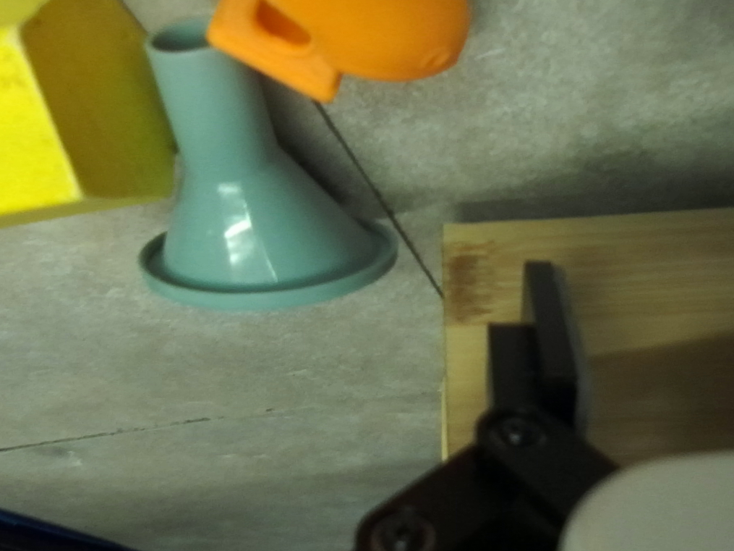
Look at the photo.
Q1. I'd like to know the distance between point (531, 423) and the pale wooden drawer seen at (659, 253). I need it in cm. Reply in plain English.
A1. approx 8.3 cm

Q2. Estimate the distance from the camera to the pale wooden drawer seen at (659, 253). I need it in cm. Reply in plain English.
A2. Somewhere near 17.0 cm.

Q3. More than 8 cm between the camera and the teal funnel seen at (240, 199)?
A3. yes

Q4. Please determine how far apart the teal funnel seen at (240, 199) and point (682, 446) are. I need it in cm. Reply in plain English.
A4. The distance is about 9.9 cm.

